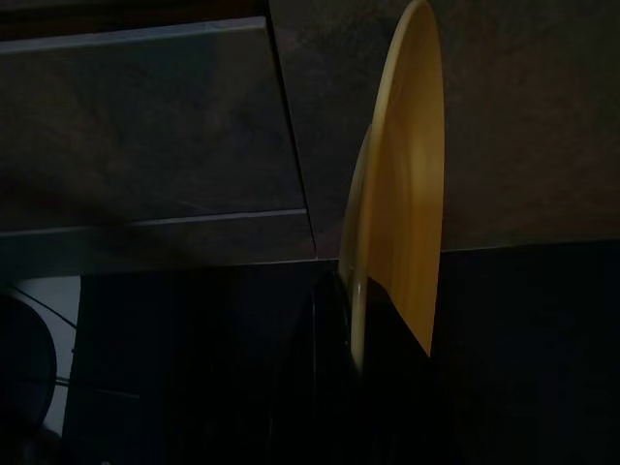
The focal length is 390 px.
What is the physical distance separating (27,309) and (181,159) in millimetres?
678

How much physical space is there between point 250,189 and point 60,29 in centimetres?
19.8

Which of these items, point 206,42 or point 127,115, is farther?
point 127,115

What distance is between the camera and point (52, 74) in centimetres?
19.6

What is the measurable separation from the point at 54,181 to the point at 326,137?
0.225 m

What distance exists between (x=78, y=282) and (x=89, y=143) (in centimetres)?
61.1

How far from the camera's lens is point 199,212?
40.8cm

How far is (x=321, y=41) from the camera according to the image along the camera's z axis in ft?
0.607

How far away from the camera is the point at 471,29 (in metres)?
0.184

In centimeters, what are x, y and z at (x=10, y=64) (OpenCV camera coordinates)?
(-14.5, -8.0, 18.8)

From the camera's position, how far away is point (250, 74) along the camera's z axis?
204 millimetres

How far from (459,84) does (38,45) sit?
0.216 m

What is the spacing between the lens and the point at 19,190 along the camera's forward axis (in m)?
0.327

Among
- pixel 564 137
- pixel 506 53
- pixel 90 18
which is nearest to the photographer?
pixel 90 18

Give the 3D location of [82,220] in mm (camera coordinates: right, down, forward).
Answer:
(-240, -9, 412)

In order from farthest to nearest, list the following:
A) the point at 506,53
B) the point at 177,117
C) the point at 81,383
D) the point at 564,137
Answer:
the point at 81,383, the point at 564,137, the point at 177,117, the point at 506,53

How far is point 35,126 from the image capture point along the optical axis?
0.239m

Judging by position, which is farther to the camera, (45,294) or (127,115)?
(45,294)

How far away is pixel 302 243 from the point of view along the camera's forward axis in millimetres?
561

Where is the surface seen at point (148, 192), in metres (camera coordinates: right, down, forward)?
(-0.143, -0.033, 0.346)

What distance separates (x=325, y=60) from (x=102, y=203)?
27.4 cm

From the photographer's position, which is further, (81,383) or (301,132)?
(81,383)

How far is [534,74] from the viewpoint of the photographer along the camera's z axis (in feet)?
0.707
